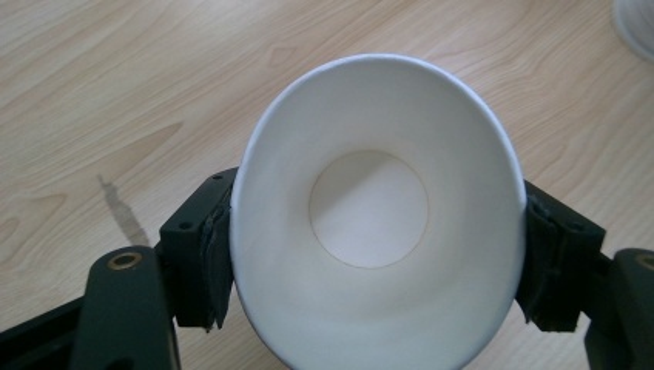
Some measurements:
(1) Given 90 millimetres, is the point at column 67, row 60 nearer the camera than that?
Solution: no
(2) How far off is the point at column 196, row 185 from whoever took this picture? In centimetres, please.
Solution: 19 centimetres
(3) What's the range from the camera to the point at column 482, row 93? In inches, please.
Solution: 8 inches
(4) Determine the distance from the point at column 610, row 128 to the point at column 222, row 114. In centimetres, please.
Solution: 24 centimetres
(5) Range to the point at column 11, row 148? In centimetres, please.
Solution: 18 centimetres
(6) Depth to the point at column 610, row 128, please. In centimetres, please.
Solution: 21 centimetres
